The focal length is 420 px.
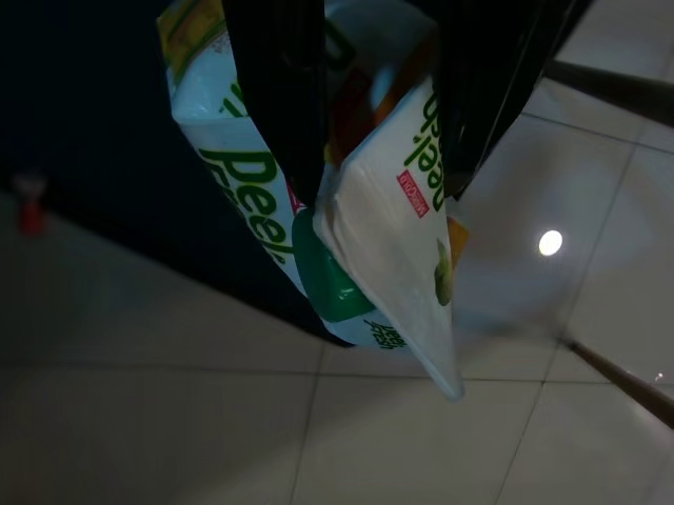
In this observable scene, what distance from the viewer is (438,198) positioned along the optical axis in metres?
0.088

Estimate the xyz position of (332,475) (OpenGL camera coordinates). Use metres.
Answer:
(-0.012, -0.485, -0.939)

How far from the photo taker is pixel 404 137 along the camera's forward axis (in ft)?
0.269

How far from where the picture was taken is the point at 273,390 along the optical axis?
850 mm

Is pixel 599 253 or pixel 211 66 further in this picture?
pixel 599 253

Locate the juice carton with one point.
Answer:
(348, 221)

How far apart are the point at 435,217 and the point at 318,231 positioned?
0.087 ft

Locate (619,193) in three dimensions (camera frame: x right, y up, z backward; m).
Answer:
(0.607, 0.145, -0.890)

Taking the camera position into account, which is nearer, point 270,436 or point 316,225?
point 316,225

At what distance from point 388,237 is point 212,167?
0.061 m

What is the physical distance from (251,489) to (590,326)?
84.6cm

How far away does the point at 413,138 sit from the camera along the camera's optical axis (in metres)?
0.083

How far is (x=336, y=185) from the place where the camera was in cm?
7.5

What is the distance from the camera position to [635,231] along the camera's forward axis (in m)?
0.928

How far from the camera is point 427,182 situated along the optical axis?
86 millimetres

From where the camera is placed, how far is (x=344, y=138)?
0.081m

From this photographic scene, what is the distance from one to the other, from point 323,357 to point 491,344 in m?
0.379

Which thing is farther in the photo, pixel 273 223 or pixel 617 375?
pixel 617 375
